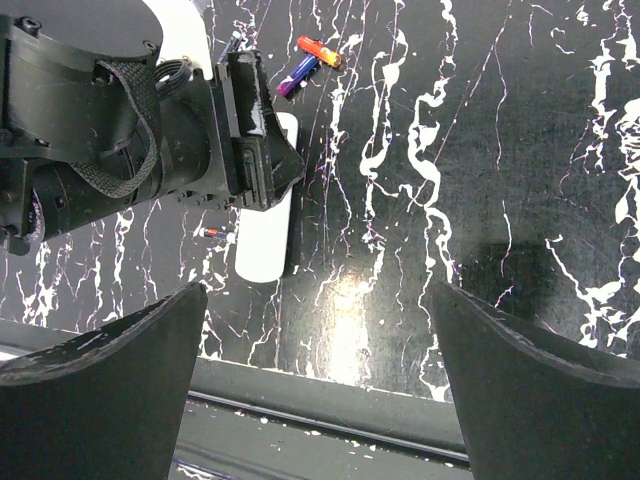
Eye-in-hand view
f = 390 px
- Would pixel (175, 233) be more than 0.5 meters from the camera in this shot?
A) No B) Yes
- A) No
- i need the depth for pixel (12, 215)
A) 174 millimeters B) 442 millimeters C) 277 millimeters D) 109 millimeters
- A) 174 millimeters
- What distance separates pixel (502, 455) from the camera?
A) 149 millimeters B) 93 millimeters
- B) 93 millimeters
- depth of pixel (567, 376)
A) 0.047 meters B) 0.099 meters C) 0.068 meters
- C) 0.068 meters
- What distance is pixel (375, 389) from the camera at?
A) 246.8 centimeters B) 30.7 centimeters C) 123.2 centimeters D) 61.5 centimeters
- B) 30.7 centimeters
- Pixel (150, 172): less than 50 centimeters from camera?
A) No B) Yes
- B) Yes
